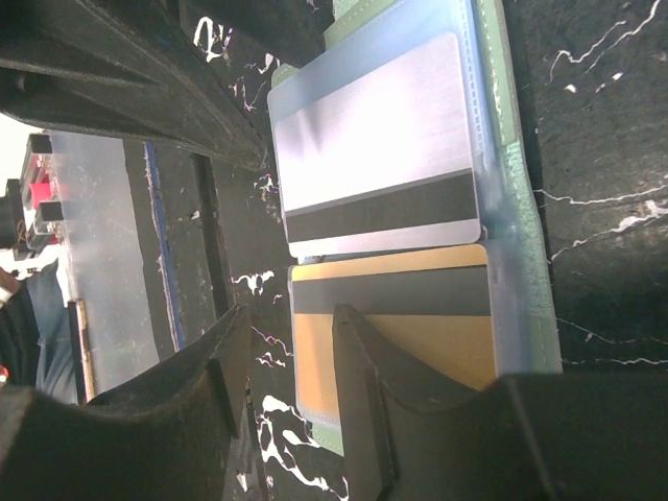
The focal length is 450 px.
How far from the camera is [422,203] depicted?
13.2cm

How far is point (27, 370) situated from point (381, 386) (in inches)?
44.80

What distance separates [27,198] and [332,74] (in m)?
0.846

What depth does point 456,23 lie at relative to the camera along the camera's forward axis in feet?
0.391

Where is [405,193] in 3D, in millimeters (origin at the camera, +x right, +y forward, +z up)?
(21, 136, 17)

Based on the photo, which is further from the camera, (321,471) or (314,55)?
(321,471)

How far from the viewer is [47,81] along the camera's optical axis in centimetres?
13.1

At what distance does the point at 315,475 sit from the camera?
207 millimetres

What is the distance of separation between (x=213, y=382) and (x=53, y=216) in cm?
72.5

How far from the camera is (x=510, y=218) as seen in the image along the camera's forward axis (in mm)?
118

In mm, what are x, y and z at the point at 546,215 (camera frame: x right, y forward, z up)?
(52, 116, 9)

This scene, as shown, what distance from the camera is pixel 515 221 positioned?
0.387 ft

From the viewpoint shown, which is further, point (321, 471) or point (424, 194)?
point (321, 471)

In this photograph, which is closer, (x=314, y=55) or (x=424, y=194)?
(x=424, y=194)

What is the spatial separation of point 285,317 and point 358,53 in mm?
119

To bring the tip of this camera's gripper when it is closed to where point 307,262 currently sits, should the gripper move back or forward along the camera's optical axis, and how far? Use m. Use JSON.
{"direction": "forward", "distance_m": 0.027}

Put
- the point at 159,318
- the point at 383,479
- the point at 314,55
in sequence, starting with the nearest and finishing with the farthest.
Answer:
1. the point at 383,479
2. the point at 314,55
3. the point at 159,318

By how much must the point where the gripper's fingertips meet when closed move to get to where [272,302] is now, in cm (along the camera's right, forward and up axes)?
(-1.6, 7.0, -0.5)

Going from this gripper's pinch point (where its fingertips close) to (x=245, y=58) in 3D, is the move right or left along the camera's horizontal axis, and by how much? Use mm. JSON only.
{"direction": "left", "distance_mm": 28}

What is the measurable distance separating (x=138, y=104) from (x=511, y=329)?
12.3cm

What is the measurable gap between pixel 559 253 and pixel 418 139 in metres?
0.048

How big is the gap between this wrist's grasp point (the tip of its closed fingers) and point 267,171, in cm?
8.5

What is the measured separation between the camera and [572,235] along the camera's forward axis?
11.2 centimetres

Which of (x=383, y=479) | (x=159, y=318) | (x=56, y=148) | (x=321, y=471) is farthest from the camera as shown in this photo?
(x=56, y=148)

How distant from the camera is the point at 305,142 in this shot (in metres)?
0.168

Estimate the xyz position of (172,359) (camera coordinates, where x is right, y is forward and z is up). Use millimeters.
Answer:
(-35, 94, -23)

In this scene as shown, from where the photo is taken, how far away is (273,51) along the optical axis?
0.166 metres
